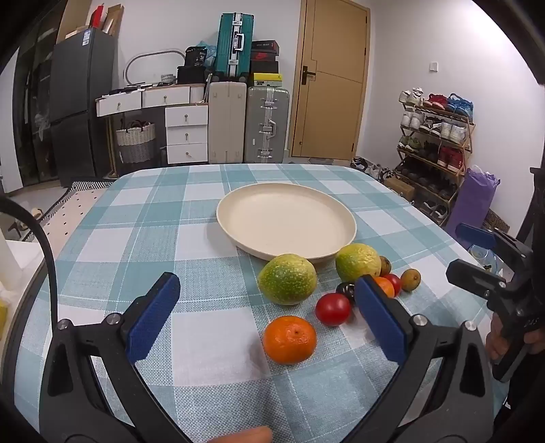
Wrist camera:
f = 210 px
Distance of pixel column 309, row 157 from the lens, in m? Round it. Leave out the unit.
Answer: 2.8
Can you tell how far pixel column 356, row 159 is from the camera, in m? Round it. Leave out the unit.
Answer: 2.8
Looking at this photo, would you say the cream plate at column 238, row 204 is nearer to the camera than pixel column 133, row 150? Answer yes or no. If something is missing from the image, reply 'none'.
Answer: Yes.
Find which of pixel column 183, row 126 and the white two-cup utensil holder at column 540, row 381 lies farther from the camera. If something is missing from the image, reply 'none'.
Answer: none
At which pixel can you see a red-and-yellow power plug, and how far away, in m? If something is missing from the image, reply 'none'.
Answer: none
